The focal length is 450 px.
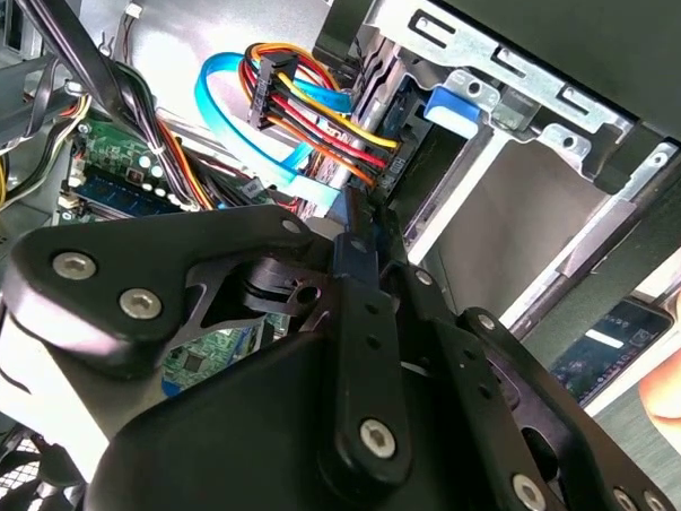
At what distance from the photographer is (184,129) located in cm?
30.1

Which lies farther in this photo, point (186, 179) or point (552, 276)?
point (186, 179)

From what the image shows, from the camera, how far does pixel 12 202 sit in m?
0.322

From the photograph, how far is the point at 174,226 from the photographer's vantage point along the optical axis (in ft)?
0.296

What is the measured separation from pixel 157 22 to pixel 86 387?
0.876ft

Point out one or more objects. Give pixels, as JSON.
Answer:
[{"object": "light blue data cable", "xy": [207, 103]}]

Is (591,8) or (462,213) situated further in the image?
(462,213)

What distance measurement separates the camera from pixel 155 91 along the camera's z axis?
0.947 feet

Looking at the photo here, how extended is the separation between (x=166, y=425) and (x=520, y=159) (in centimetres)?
23.3

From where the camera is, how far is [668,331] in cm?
38.0

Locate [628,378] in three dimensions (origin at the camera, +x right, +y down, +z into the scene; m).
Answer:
(0.266, 0.113, 0.416)

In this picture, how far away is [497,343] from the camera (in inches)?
4.43

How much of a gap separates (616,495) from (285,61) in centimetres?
13.8

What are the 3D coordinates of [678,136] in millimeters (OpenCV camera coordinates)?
(94, -33, 124)

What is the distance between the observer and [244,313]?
0.109m

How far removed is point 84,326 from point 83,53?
0.142 metres

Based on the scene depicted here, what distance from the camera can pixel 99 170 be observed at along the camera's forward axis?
30.1 centimetres

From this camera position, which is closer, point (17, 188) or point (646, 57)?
point (646, 57)
